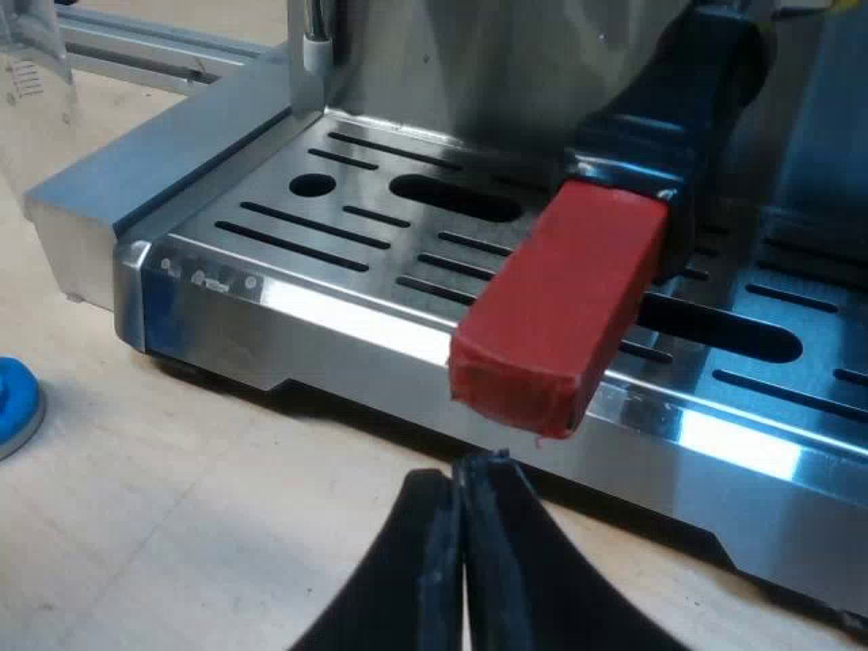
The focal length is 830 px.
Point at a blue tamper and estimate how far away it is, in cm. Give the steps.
Position in the image: (14, 407)
Edges: (22, 364), (22, 445)
Apparent size = 445 - 364 = 81 px
Actual size: about 3.1 cm
Depth = focal length * actual size / apparent size = 830 * 3.1 / 81 = 31.8 cm
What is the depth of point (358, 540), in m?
0.28
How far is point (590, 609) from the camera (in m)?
0.07
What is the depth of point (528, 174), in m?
0.34
